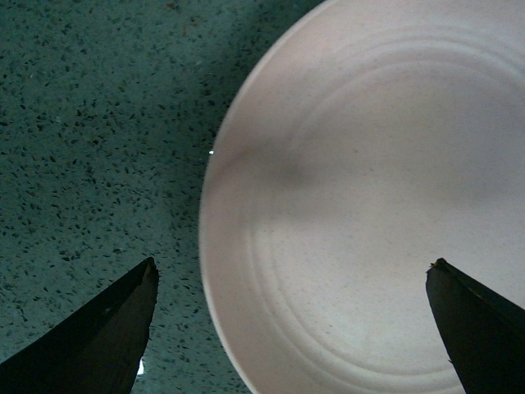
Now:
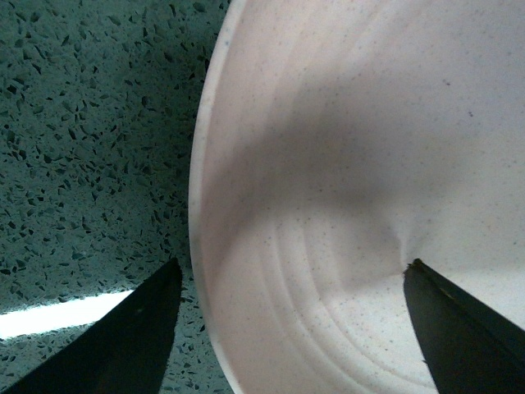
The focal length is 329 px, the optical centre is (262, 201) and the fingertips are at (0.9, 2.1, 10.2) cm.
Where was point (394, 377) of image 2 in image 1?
[334, 356]
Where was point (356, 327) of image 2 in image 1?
[305, 312]
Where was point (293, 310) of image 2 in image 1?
[260, 295]
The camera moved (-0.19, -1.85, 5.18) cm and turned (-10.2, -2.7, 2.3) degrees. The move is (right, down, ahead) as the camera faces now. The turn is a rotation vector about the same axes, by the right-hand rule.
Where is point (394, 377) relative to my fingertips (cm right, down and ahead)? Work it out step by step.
Same point in image 1: (334, 356)
Lens distortion: small
Corrected for the turn = (334, 356) rotated by (10.2, 2.7, -2.3) degrees = (350, 288)
Parallax in y = 288 − 377 = -89 px
Pixels from centre = 288 − 201 = 87 px
Depth = (focal length × move down − pixels from centre × move ahead) ÷ parallax = (329 × (-1.85) − 87 × 5.18) ÷ (-89) = (-608.65 − 450.66) ÷ (-89) = -1059.31 ÷ (-89) = 11.9 cm
Right of the camera = (x − centre x) × depth ÷ focal length = (394 − 262) × 11.9 ÷ 329 = 4.8 cm
Down from the camera = (y − centre y) × depth ÷ focal length = (377 − 201) × 11.9 ÷ 329 = 6.4 cm
From the fingertips = (right, down, depth) − fingertips = (4.8, 6.4, 11.9) − (0.9, 2.1, 10.2) = (3.9, 4.3, 1.7) cm
Is that point where the fingertips would close? no
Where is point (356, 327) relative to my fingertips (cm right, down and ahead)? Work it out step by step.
Same point in image 1: (305, 312)
Lens distortion: small
Corrected for the turn = (305, 312) rotated by (10.2, 2.7, -2.3) degrees = (322, 248)
Parallax in y = 248 − 327 = -79 px
Pixels from centre = 248 − 201 = 47 px
Depth = (focal length × move down − pixels from centre × move ahead) ÷ parallax = (329 × (-1.85) − 47 × 5.18) ÷ (-79) = (-608.65 − 243.46) ÷ (-79) = -852.11 ÷ (-79) = 10.8 cm
Right of the camera = (x − centre x) × depth ÷ focal length = (356 − 262) × 10.8 ÷ 329 = 3.1 cm
Down from the camera = (y − centre y) × depth ÷ focal length = (327 − 201) × 10.8 ÷ 329 = 4.1 cm
From the fingertips = (right, down, depth) − fingertips = (3.1, 4.1, 10.8) − (0.9, 2.1, 10.2) = (2.2, 2.0, 0.6) cm
Is that point where the fingertips would close? no
